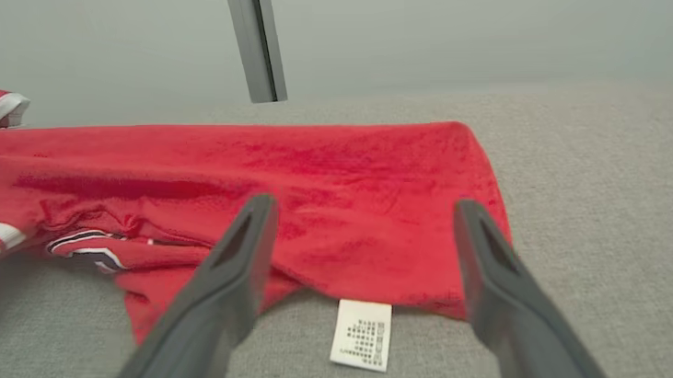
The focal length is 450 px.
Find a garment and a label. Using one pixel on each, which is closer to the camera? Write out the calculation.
Garment: pixel (123, 197), depth ~ 24.5 cm
Label: pixel (365, 316), depth ~ 21.0 cm
Depths: 21.0 < 24.5
Closer to the camera: label
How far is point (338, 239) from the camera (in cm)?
22.9
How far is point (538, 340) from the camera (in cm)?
7.2
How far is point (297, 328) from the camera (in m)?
0.213
